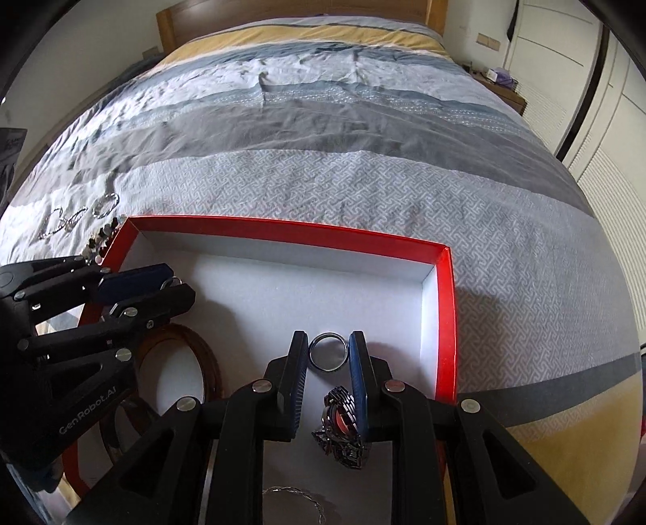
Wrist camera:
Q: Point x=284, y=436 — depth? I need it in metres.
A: 0.061 m.
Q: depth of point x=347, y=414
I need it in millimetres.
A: 96 mm.
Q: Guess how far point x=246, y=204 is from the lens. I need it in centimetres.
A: 16.6 cm.
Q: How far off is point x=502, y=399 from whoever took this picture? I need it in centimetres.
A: 10.1 cm.
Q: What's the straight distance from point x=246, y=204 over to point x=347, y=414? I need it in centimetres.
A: 14.7 cm.
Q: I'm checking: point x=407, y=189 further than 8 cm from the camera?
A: Yes.
